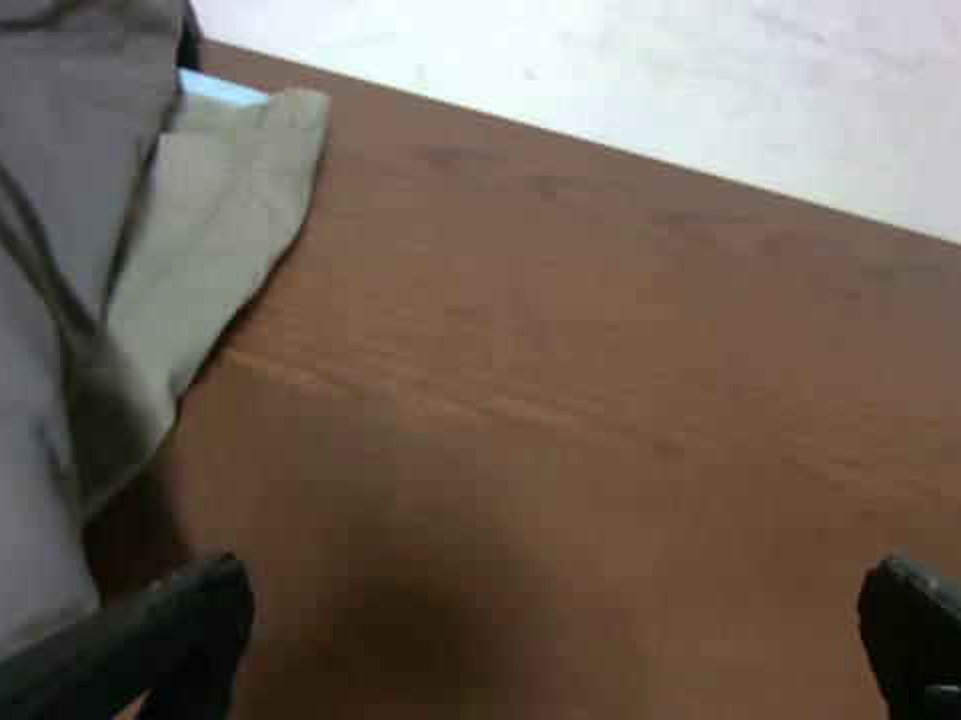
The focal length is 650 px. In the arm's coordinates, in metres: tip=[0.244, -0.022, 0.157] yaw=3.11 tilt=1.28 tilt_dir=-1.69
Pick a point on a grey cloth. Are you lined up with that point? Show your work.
Grey cloth: at (47, 81)
Where the gripper would land if lowered straight down: below the picture
Error right in the picture: about -0.226 m
Error up in the picture: about 0.261 m
Picture right, in the arm's axes = (cos(yaw), sin(yaw)) = (cos(3.11), sin(3.11)) = (-1.000, 0.032)
Picture up, in the arm's axes = (-sin(yaw), cos(yaw)) = (-0.032, -1.000)
Move = error right * picture right + error up * picture up = -0.226 * (-1.000, 0.032) + 0.261 * (-0.032, -1.000) = (0.218, -0.268) m
Goal = tip + move = (0.244, -0.022) + (0.218, -0.268) = (0.462, -0.290) m
Distance to move = sqrt(0.218^2 + (-0.268)^2) = 0.345 m
Lined up (within 0.02 m)? 0.345 >= 0.02, so no
